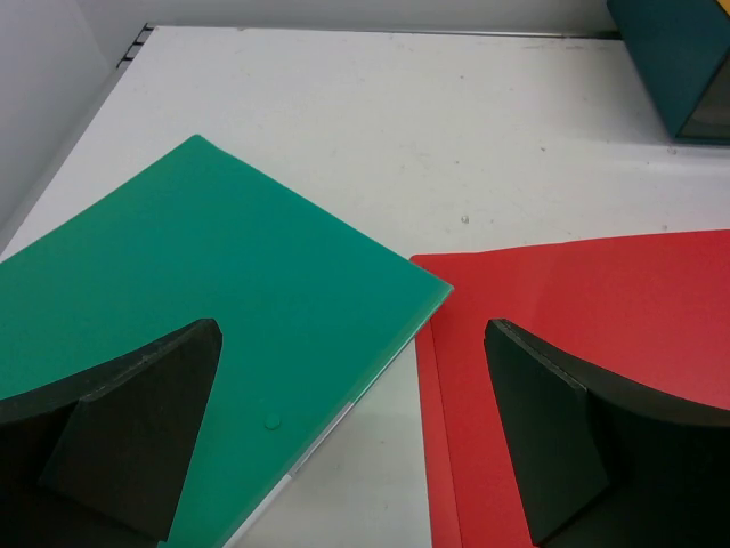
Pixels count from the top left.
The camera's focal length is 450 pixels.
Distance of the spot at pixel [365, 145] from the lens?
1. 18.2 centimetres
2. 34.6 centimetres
2

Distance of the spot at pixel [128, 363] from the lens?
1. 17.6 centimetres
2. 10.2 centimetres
2

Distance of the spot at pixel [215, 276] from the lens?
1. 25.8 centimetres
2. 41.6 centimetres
1

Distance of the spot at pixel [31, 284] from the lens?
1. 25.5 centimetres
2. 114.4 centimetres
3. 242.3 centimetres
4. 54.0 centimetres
1

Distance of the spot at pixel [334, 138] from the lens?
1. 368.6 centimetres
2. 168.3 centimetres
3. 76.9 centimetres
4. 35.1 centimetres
4

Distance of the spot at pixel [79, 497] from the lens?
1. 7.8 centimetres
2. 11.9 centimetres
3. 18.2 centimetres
1

